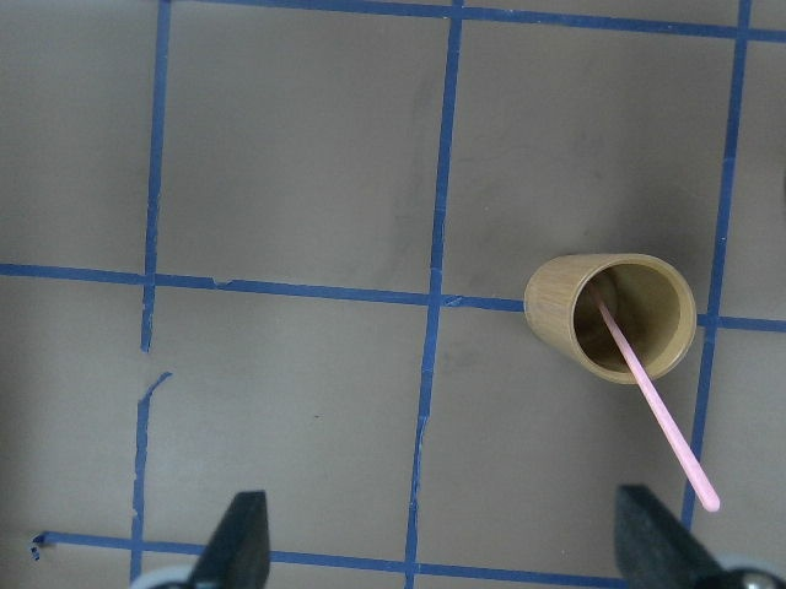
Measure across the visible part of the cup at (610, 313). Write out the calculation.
Physical size ≈ 8.0 cm
Endpoints: (610, 254), (610, 381)
Apparent size = 381 - 254 = 127 px
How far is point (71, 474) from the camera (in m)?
0.504
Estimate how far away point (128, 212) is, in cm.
48.5
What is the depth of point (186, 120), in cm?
47.8
